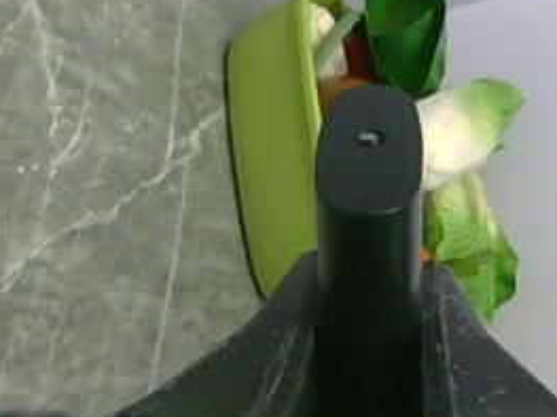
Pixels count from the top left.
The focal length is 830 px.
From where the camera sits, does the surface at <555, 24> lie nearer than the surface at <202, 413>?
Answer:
no
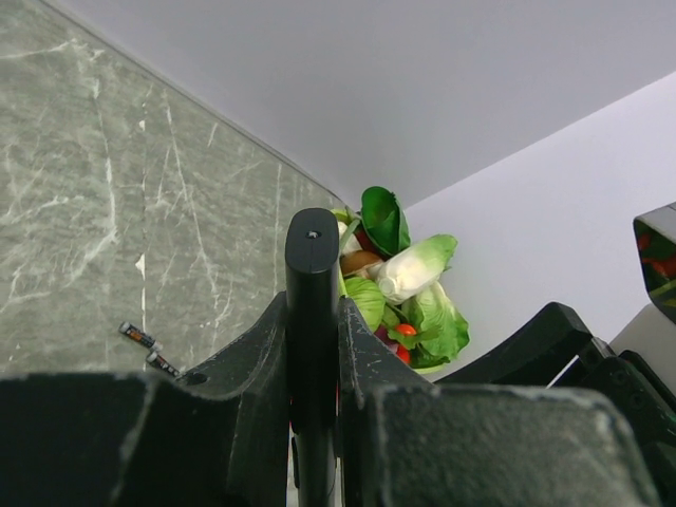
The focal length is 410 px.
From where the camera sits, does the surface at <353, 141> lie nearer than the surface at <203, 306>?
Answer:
no
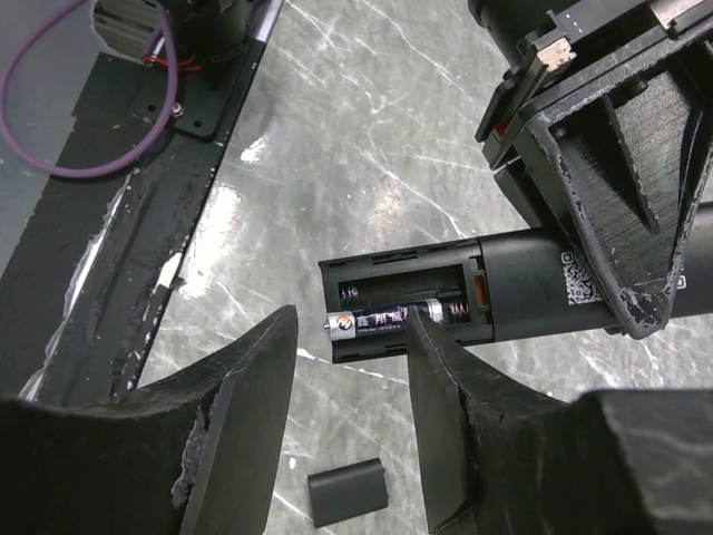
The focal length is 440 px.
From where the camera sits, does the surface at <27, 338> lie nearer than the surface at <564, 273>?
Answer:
no
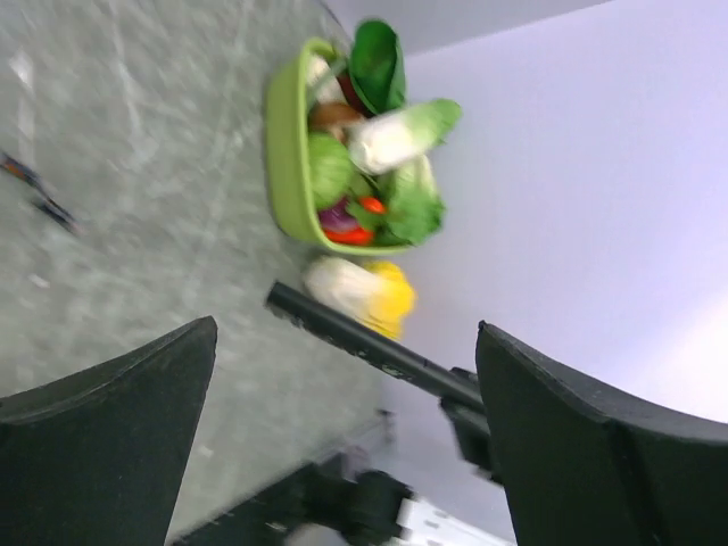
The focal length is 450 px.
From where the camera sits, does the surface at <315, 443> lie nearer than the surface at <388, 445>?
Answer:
yes
